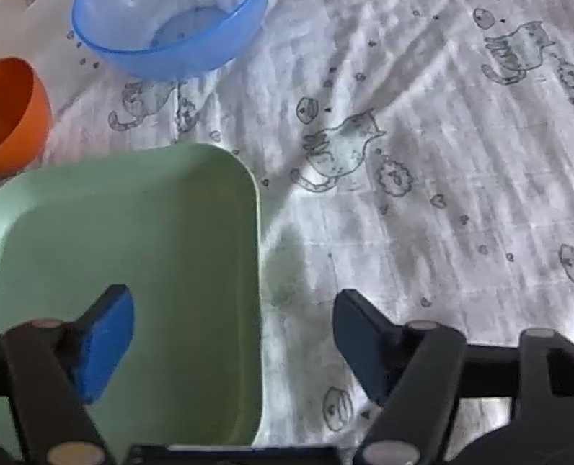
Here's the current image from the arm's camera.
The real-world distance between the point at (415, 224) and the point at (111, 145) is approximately 151 millimetres.
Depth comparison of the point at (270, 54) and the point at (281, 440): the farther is the point at (270, 54).
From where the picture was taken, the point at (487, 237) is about 198 millimetres away.
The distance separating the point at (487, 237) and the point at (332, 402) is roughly 85 millimetres.
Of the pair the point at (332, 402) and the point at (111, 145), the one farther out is the point at (111, 145).
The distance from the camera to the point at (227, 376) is 194 millimetres.
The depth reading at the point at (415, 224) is 207 millimetres.
